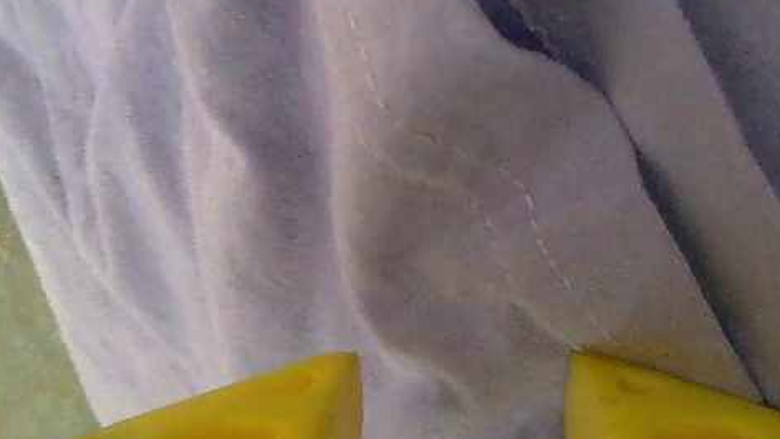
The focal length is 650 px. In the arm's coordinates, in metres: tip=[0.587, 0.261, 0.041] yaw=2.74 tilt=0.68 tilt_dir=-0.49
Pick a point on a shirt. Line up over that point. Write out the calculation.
Shirt: pixel (457, 194)
Going straight down, the gripper lands at: (483, 367)
Gap right in the image: about -0.005 m
Gap up in the image: about 0.026 m
Image right, in the arm's axes = (cos(yaw), sin(yaw)) = (cos(2.74), sin(2.74)) = (-0.920, 0.391)
Image up, in the arm's axes = (-sin(yaw), cos(yaw)) = (-0.391, -0.920)
Move = gap right * image right + gap up * image up = -0.005 * (-0.920, 0.391) + 0.026 * (-0.391, -0.920) = (-0.006, -0.026) m
Target = tip + move = (0.587, 0.261) + (-0.006, -0.026) = (0.581, 0.235) m
Length of the move = sqrt((-0.006)^2 + (-0.026)^2) = 0.027 m
Lined up already (within 0.02 m)? 0.027 >= 0.02, so no
